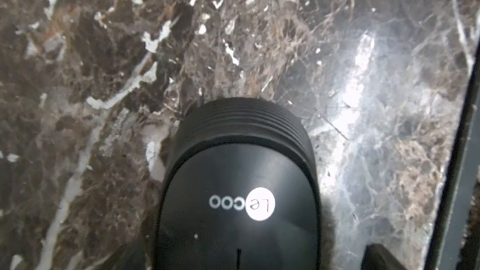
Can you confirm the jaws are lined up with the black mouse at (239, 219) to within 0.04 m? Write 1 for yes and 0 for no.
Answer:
1
